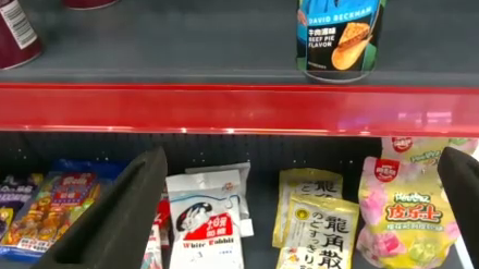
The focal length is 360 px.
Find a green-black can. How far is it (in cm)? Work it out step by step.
Position in the image: (339, 25)
Edge pixels: (296, 28), (377, 30)
Size in the image = sqrt((377 - 296)^2 + (30 - 28)^2) = 81 px
Actual size ≈ 6.0 cm
Depth = focal length * actual size / size in the image = 360 * 6.0 / 81 = 26.7 cm
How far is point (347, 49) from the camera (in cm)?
26.7
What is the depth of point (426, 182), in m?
0.53
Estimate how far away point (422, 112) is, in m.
0.29
